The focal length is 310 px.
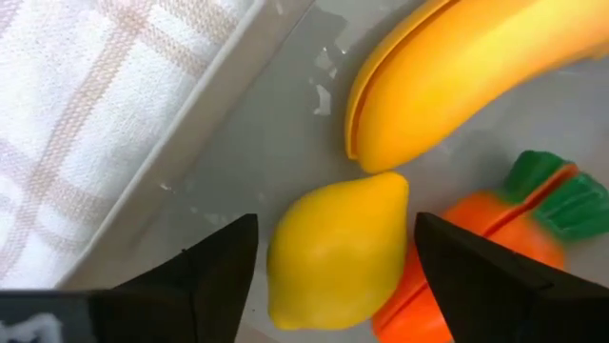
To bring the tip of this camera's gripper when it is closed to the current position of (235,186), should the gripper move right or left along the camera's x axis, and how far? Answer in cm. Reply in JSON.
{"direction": "left", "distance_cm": 3.6}

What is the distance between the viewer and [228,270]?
0.248ft

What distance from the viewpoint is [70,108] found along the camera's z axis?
81 millimetres

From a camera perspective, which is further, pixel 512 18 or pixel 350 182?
pixel 350 182

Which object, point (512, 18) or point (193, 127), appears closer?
point (512, 18)

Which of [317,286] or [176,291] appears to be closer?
[176,291]

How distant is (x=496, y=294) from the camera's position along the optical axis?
0.067 m

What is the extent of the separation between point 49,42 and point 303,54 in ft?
0.221

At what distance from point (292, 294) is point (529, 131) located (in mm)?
106

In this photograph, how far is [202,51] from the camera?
80 mm

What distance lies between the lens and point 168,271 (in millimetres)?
64

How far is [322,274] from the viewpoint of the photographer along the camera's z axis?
0.089m

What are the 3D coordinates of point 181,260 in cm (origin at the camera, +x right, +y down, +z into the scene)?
(-2.8, 1.9, 6.9)

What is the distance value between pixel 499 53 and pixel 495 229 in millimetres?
50

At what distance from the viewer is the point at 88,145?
0.083 m

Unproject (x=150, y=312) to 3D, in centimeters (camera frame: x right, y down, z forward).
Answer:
(-2.3, 2.0, 4.5)

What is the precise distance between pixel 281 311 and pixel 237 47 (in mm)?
79

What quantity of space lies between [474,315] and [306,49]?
0.089m

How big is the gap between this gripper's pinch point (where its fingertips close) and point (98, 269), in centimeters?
8.6

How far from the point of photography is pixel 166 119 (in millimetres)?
85

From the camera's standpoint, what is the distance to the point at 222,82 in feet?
0.302

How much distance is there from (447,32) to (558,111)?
7.1cm

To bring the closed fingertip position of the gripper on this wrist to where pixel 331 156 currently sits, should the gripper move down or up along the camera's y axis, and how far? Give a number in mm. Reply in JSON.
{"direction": "up", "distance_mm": 25}

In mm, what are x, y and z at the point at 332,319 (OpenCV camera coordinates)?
(8, 43, 92)

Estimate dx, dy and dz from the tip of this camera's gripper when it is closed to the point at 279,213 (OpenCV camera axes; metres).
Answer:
(-0.021, -0.004, 0.008)
